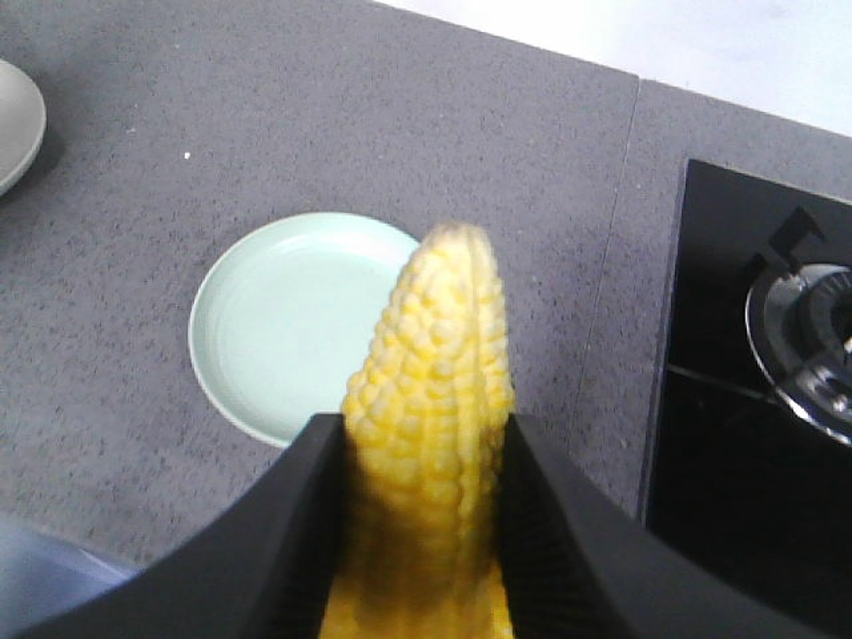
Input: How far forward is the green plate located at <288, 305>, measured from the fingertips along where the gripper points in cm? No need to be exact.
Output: 36 cm
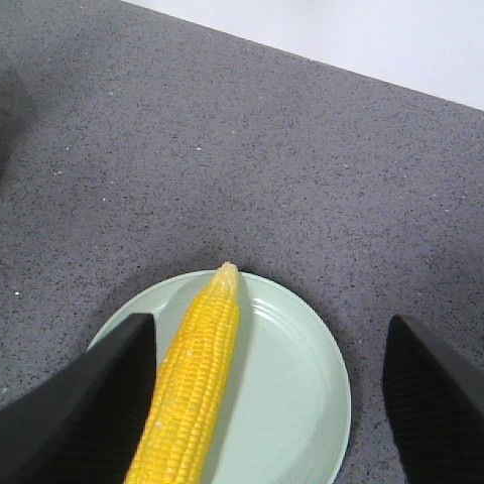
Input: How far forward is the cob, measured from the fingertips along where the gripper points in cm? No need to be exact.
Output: 17 cm
